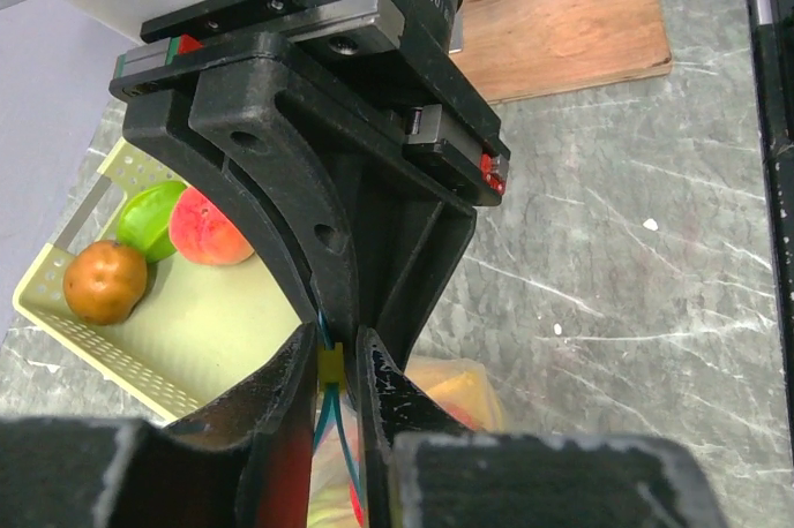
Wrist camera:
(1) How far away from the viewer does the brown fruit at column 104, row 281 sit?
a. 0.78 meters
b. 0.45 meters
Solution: b
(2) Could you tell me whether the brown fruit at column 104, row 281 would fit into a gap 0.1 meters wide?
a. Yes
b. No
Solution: a
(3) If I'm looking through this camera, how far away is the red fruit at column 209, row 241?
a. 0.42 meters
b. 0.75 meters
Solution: a
